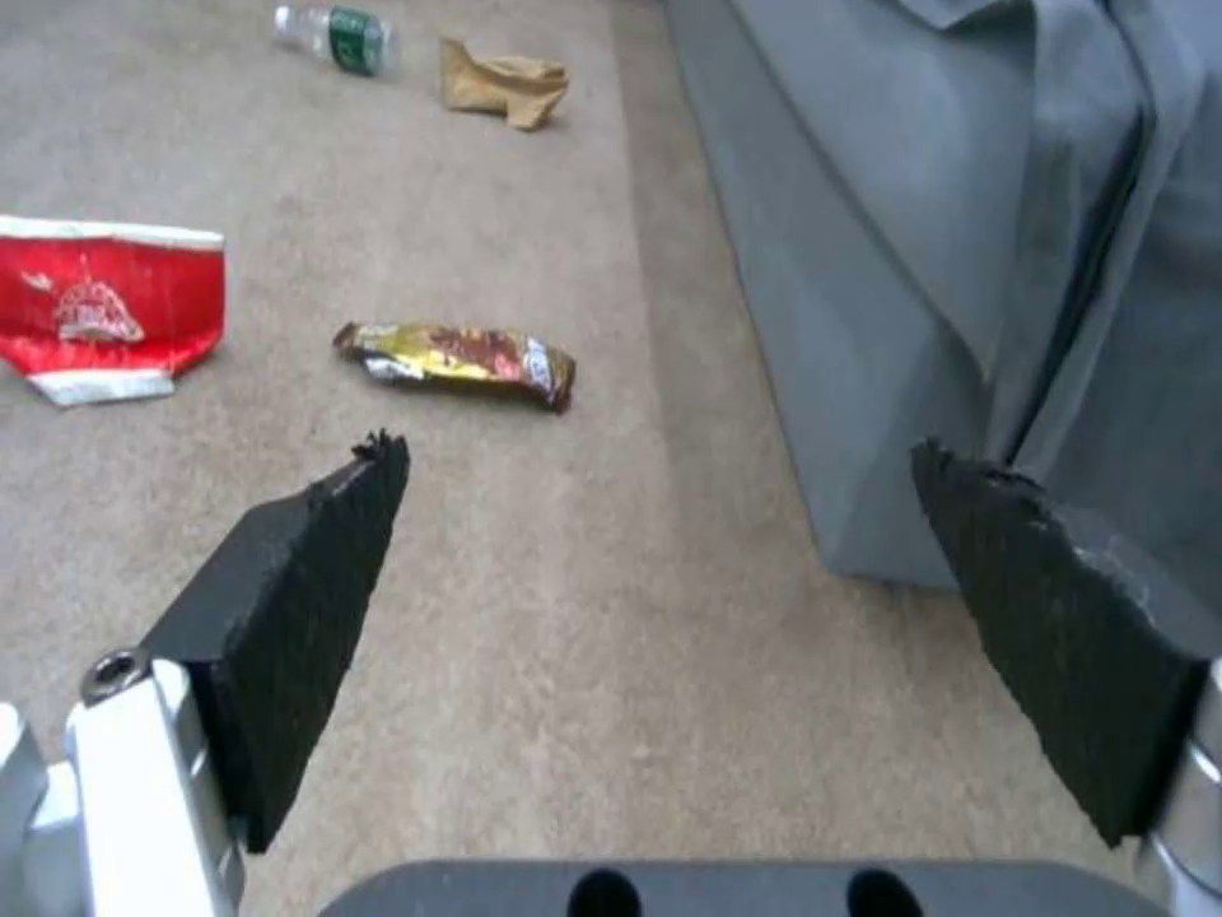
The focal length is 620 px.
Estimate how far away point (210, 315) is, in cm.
47.2
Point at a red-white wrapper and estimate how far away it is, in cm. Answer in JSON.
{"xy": [108, 313], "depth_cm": 43.6}
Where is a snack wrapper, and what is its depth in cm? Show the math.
Pixel: (456, 361)
Opposite edges: (335, 336), (575, 379)
Size in the image = √((575 − 335)² + (379 − 336)²) = 244 px
True size ≈ 20.5 cm
Distance from the camera = focal length × true size ÷ size in the image = 620 × 20.5 ÷ 244 = 52.1 cm
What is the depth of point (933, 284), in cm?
35.3
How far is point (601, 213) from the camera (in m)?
0.787
